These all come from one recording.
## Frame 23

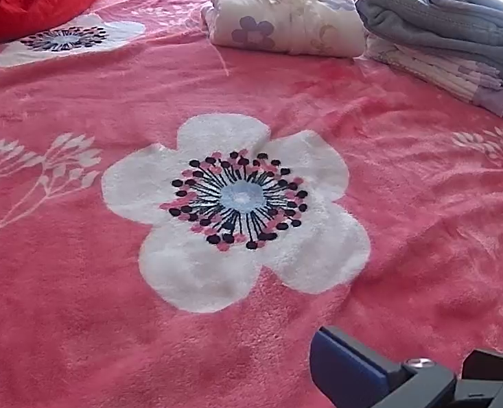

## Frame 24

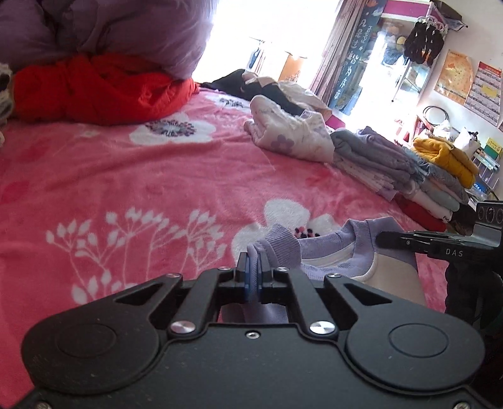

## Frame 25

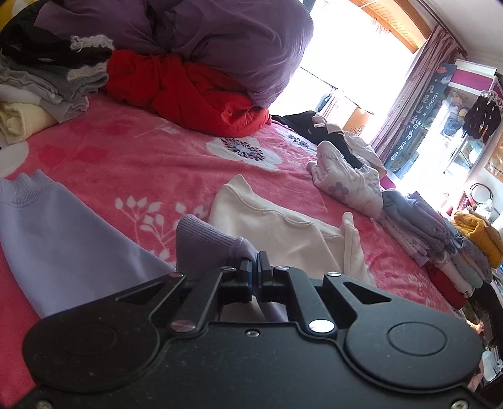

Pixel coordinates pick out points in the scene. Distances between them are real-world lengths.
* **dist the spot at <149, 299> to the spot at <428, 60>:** 289.6 cm.
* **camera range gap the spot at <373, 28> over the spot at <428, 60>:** 83.6 cm.
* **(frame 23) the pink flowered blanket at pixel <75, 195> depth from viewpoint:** 37.9 cm.
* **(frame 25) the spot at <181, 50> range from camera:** 48.9 cm.
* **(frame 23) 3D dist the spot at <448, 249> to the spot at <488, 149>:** 20.7 cm.
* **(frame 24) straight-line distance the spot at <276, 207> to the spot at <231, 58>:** 338.5 cm.
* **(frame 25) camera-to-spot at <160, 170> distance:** 32.5 cm.
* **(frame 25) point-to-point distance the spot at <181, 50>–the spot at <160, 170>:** 38.4 cm.
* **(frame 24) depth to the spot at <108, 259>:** 19.9 cm.
